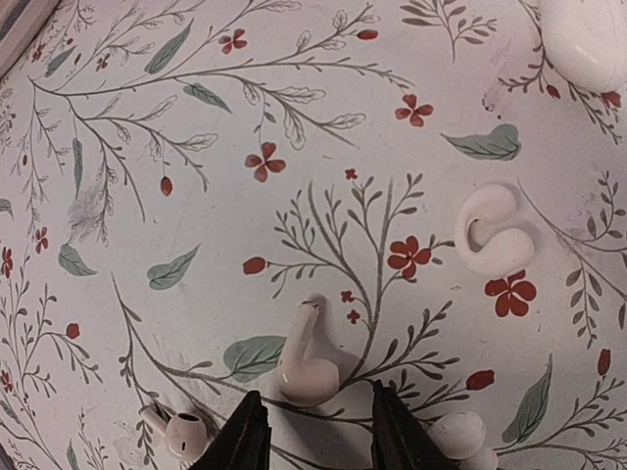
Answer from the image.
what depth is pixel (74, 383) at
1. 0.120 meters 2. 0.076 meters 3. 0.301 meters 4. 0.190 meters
1
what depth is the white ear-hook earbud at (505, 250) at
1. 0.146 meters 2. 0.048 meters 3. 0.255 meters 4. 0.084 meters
4
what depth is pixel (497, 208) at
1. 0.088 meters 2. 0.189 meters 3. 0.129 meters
1
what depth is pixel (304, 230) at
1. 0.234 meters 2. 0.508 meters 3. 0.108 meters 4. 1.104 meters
3
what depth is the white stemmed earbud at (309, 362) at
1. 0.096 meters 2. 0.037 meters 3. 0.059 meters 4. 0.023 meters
1
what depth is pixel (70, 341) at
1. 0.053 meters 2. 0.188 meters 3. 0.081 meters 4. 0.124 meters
4
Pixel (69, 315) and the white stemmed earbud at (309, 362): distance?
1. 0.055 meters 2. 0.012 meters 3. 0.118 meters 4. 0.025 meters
3
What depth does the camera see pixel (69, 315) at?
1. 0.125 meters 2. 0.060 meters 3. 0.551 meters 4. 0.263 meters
1
